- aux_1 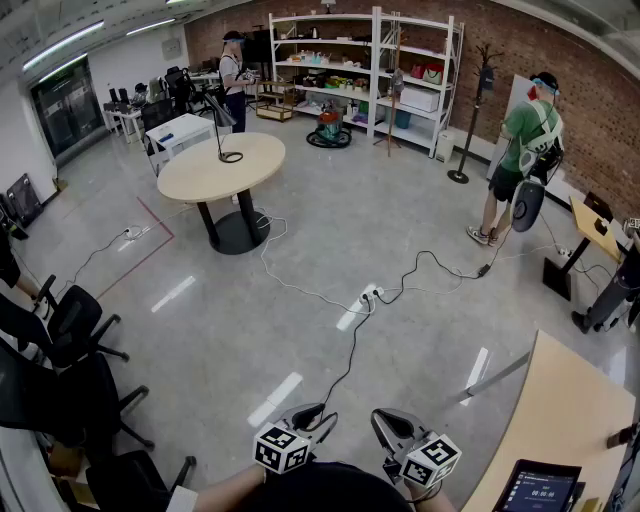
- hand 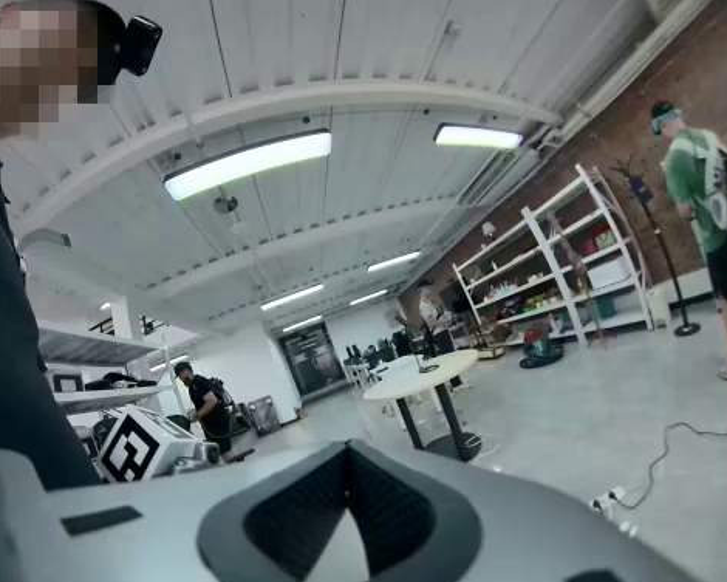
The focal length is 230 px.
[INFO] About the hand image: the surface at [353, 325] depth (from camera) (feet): 18.4
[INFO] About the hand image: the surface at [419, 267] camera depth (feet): 19.6
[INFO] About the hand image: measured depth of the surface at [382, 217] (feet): 11.4
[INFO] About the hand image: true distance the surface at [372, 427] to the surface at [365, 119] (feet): 11.9
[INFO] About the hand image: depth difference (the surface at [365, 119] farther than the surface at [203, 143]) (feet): 1.6
